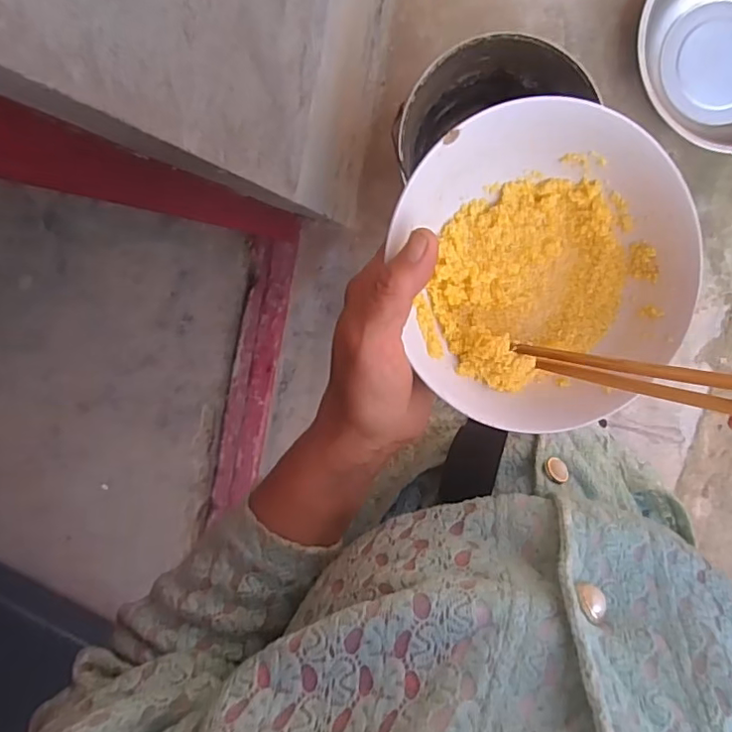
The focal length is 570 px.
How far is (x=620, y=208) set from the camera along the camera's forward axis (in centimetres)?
27.7

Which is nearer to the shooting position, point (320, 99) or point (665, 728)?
point (665, 728)

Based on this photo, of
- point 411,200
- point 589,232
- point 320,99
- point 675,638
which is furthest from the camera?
point 320,99

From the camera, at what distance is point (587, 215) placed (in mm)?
286

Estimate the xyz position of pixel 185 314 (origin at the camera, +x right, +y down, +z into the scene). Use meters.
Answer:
(-0.321, -0.100, 1.170)

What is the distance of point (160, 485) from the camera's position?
47.47 inches

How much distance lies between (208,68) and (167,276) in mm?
667

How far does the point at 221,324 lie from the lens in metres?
1.182

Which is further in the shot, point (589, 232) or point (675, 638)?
point (589, 232)

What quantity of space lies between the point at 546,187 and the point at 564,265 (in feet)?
0.144

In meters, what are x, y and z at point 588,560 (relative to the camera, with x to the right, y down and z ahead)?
(0.099, 0.084, 0.232)

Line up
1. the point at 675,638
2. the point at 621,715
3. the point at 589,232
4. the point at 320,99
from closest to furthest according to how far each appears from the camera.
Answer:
1. the point at 621,715
2. the point at 675,638
3. the point at 589,232
4. the point at 320,99

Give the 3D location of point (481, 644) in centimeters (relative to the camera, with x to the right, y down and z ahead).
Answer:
(4.4, 10.1, 20.2)

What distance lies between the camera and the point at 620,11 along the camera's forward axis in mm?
974

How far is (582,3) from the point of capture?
0.986m

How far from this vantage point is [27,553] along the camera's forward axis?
47.93 inches

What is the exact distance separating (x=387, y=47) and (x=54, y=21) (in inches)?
32.39

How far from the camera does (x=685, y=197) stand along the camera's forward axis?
9.62 inches

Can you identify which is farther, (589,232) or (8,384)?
(8,384)

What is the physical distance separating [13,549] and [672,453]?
1.341 meters

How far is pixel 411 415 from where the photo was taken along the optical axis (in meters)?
0.289

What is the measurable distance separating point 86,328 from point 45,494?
1.055 ft

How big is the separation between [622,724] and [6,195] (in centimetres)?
124.5
